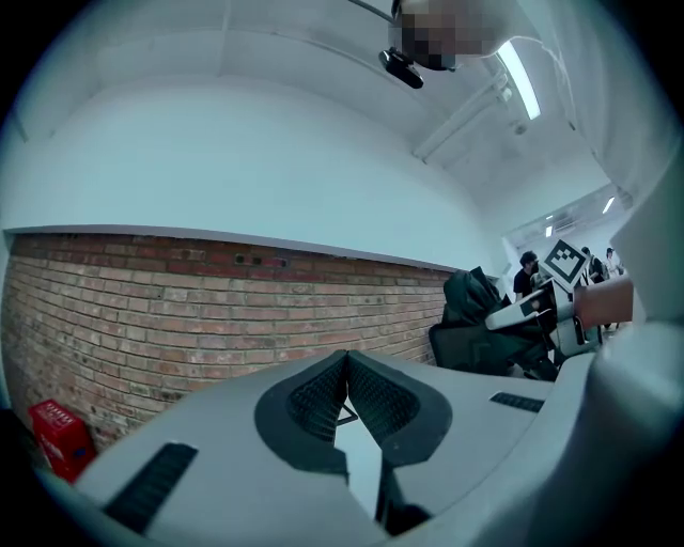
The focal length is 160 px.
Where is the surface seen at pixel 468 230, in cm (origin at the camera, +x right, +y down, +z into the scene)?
(155.0, -52.6, 166.4)

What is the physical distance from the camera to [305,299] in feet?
2.345

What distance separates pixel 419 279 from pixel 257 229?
1.077 meters

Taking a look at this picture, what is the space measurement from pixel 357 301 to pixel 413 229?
2.093ft

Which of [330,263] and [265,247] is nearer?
[265,247]

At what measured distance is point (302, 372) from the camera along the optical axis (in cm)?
7.9

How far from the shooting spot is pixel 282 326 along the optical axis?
2.097 ft

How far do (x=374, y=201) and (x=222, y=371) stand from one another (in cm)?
113.0

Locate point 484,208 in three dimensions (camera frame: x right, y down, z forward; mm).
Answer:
(2649, -1198, 2327)

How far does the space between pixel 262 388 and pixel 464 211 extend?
2.580 m

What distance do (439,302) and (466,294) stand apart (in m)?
1.122

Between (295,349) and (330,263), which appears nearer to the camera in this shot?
(295,349)

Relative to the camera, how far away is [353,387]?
94 millimetres

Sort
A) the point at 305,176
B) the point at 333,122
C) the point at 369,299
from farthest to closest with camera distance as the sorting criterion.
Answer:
the point at 333,122, the point at 369,299, the point at 305,176

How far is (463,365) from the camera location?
2.455 ft

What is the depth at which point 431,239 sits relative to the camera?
3.670ft

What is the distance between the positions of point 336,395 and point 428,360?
46.42 inches

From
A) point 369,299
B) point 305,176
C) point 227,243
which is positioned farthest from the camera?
point 369,299

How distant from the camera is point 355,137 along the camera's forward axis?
1.055 m

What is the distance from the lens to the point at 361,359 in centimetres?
9.3

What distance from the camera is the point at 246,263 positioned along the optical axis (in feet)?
2.089

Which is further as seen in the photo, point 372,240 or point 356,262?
point 356,262

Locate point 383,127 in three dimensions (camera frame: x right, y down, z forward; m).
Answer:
(0.438, -1.582, 1.378)
